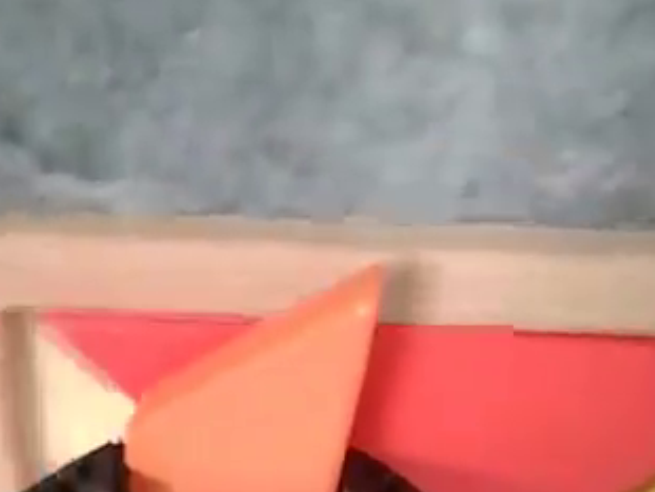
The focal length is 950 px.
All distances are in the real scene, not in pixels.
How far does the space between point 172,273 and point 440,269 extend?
32 mm

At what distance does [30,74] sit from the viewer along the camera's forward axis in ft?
0.355

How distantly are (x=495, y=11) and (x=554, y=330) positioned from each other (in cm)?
3.8

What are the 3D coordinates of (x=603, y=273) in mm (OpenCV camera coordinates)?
(32, 3, 114)

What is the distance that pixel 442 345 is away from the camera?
0.120m

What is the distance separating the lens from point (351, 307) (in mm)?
109

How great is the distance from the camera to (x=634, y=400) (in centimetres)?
12.4

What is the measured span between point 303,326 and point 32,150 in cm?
3.8

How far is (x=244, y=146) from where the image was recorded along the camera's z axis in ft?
0.369

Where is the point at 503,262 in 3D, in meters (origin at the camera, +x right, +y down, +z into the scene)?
(0.020, 0.002, 0.114)

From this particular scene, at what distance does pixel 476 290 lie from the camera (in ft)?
0.380

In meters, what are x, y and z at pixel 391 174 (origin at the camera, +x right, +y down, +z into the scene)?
(0.007, -0.008, 0.115)

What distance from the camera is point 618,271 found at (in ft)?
0.374

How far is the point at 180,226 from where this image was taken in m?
0.114

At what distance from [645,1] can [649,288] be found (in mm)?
32

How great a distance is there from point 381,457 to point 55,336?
0.152 ft

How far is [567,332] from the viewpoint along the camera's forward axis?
0.392 ft
